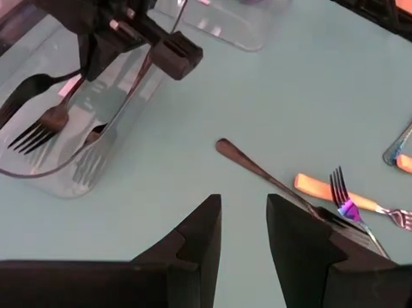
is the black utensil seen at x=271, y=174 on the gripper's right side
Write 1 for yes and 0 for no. 1
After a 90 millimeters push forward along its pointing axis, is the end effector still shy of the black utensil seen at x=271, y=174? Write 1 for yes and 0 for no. 1
